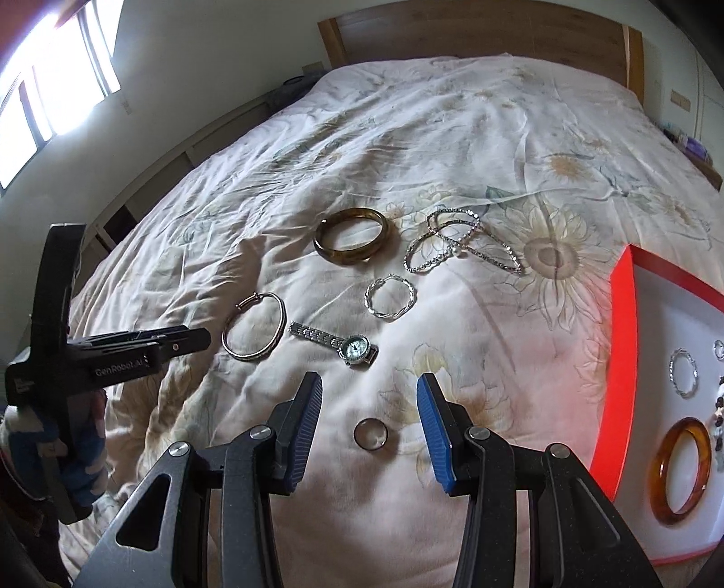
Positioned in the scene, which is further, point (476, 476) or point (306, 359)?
point (306, 359)

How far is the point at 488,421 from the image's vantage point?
14.4cm

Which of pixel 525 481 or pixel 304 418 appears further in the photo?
pixel 304 418

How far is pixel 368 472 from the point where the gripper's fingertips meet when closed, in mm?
62

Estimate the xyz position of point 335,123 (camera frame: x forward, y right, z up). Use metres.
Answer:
(0.550, -0.079, 0.434)

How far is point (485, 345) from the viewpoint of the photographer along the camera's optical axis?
0.547ft

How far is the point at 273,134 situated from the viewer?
68.8 cm

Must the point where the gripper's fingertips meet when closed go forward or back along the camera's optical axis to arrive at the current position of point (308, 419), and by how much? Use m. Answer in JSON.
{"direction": "back", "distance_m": 0.033}

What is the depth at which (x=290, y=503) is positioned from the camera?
13.8cm

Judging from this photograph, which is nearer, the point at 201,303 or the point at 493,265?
the point at 493,265

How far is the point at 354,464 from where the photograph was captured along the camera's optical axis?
148 millimetres

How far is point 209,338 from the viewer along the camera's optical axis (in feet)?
0.67

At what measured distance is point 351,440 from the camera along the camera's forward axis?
6.17 inches

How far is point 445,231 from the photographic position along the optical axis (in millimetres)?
232

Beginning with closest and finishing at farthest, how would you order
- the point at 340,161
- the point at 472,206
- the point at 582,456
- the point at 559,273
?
the point at 582,456
the point at 559,273
the point at 472,206
the point at 340,161

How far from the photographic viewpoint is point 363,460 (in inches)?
5.87

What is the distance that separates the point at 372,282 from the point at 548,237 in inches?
6.55

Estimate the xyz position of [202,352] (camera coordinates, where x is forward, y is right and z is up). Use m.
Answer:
(0.229, -0.157, -0.042)

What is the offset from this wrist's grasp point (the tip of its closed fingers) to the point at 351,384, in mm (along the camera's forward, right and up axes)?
(54, -13, -14)

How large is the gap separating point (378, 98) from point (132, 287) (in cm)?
79.9

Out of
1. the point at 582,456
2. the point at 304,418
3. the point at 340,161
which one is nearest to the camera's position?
the point at 304,418

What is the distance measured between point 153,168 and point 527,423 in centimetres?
167.9

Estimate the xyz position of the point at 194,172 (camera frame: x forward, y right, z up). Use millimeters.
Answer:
(722, -583, 456)

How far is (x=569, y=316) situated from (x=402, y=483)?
0.16 m

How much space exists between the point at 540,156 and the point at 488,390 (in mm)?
344

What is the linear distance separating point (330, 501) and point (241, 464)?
0.344ft

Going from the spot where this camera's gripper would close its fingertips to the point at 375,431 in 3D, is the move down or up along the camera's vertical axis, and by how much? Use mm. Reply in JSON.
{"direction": "down", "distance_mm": 37}
